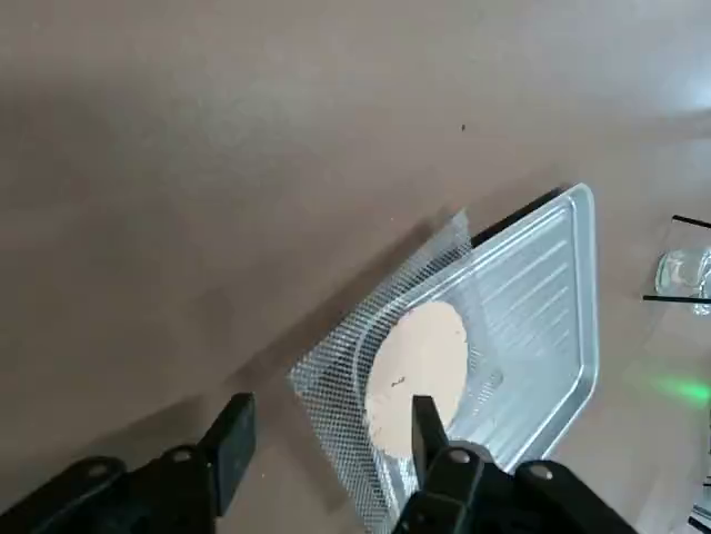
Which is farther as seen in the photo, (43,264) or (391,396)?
(391,396)

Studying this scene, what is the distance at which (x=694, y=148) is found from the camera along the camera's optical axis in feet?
1.773

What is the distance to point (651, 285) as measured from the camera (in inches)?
19.68

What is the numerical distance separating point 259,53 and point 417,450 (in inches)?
5.83

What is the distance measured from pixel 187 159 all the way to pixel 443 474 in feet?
0.414

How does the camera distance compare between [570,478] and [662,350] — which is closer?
[570,478]

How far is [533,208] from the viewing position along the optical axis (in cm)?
30.3

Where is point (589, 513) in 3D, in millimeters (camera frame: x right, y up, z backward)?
(46, -47, -84)

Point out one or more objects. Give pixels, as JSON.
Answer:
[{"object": "net", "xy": [336, 358]}]

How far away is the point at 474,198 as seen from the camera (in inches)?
10.13

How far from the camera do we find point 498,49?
0.253 meters

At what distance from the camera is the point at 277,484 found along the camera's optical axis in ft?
0.630

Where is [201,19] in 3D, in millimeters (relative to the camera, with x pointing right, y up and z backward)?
(-53, 86, -145)

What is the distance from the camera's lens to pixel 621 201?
1.340 ft

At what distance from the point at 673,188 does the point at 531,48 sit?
1.166 feet

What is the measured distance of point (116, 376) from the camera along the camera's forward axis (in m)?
0.142

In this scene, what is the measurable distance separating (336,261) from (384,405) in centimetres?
7.4

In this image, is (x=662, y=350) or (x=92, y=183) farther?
(x=662, y=350)
